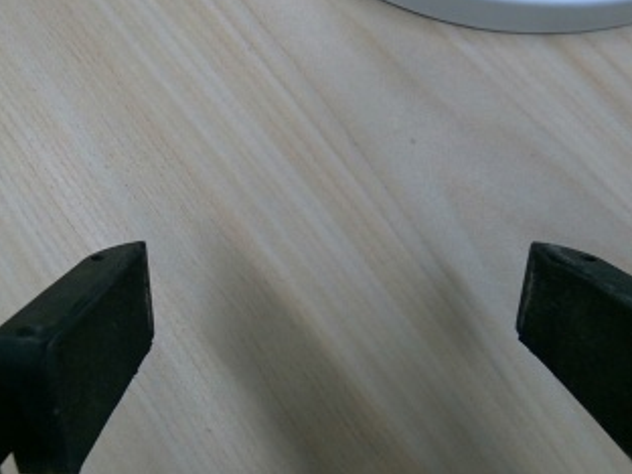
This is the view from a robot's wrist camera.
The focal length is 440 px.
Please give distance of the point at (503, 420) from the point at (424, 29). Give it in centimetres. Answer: 11.2 centimetres.
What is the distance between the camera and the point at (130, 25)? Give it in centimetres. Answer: 13.1 centimetres.
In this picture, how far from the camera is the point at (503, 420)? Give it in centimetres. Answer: 11.8 centimetres.
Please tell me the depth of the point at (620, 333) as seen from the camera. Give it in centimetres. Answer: 7.0 centimetres.
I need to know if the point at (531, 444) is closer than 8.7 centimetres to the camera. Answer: No.
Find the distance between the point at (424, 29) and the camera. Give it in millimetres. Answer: 130 millimetres.
